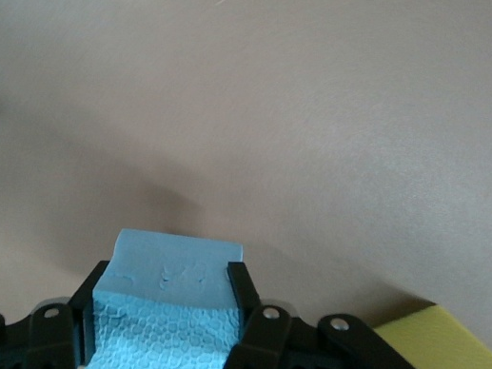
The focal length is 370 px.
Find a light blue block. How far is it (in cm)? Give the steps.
Position in the image: (167, 317)
Opposite edges: (94, 302), (238, 319)
Apparent size = √((238 - 94)² + (319 - 302)²) = 145 px
True size ≈ 5.0 cm
Depth = focal length · true size / apparent size = 370 · 5.0 / 145 = 12.8 cm
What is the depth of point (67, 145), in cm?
21.7
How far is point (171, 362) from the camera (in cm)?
12.6
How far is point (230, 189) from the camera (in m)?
0.22
